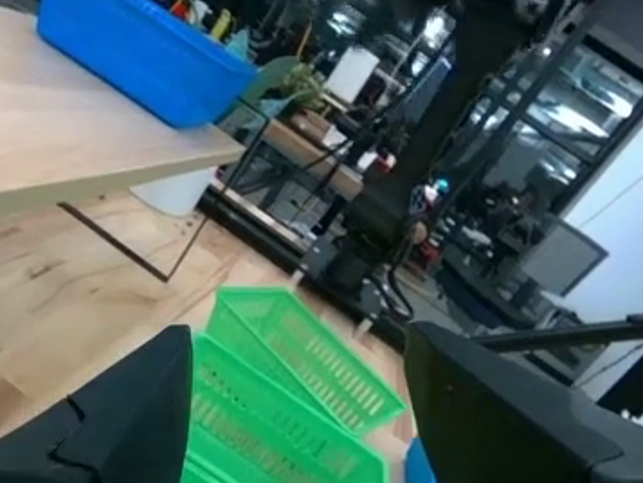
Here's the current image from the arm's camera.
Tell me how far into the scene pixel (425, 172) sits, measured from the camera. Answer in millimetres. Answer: 714 mm
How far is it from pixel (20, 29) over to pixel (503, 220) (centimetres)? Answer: 278.4 cm
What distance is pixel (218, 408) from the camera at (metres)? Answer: 0.375 m
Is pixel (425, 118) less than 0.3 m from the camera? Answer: no
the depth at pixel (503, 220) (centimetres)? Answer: 294.7 cm
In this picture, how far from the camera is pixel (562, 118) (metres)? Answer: 3.654 m
